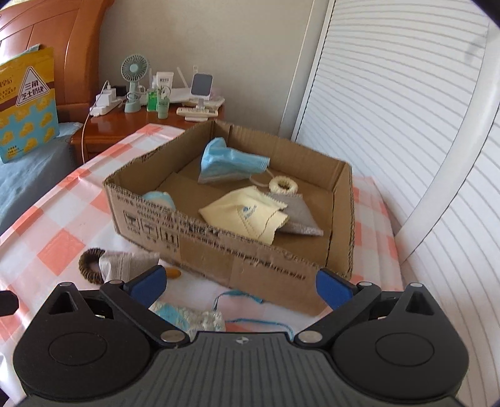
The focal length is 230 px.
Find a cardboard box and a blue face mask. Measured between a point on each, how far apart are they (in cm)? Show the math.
Cardboard box: pixel (278, 273), depth ≈ 19.1 cm
Blue face mask: pixel (222, 163), depth ≈ 30.8 cm
Offset across the image ≈ 13.1 cm
Depth offset = 30.8 - 19.1 = 11.7 cm
Total distance = sqrt(offset across the image^2 + depth offset^2) = sqrt(13.1^2 + 11.7^2) = 17.6 cm
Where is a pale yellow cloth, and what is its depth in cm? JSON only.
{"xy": [245, 212], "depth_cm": 29.0}
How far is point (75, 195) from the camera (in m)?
0.293
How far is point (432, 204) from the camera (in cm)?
27.9
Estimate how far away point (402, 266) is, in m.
0.339
